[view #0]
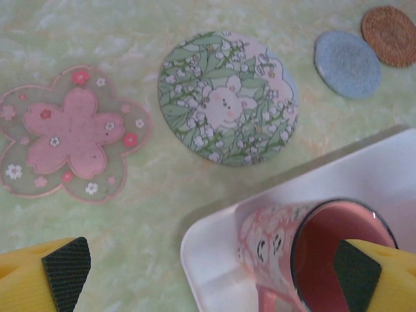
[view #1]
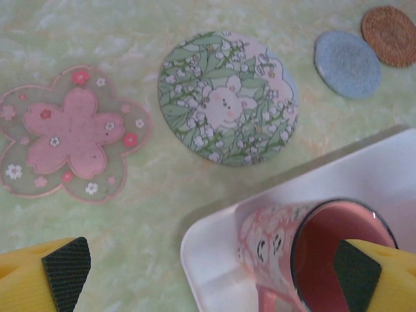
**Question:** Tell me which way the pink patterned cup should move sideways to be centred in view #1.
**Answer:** Left.

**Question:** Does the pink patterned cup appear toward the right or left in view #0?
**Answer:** Right.

